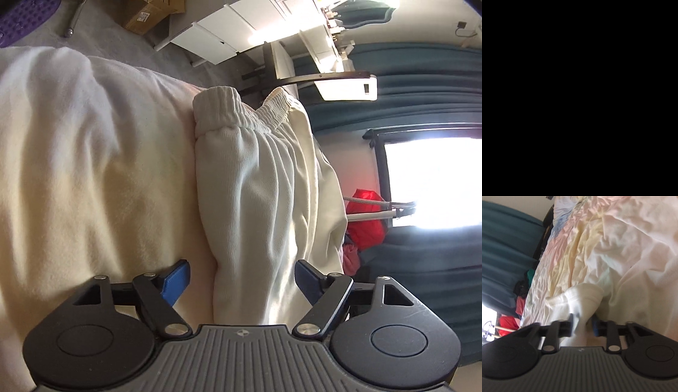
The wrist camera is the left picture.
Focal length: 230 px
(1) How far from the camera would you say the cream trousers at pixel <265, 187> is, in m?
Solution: 0.214 m
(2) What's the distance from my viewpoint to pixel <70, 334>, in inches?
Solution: 1.8 in
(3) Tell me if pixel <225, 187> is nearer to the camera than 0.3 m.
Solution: yep
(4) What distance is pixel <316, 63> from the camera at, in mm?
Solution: 1128 mm
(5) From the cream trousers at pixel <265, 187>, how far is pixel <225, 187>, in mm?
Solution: 48 mm
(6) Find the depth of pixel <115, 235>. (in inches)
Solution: 4.7 in
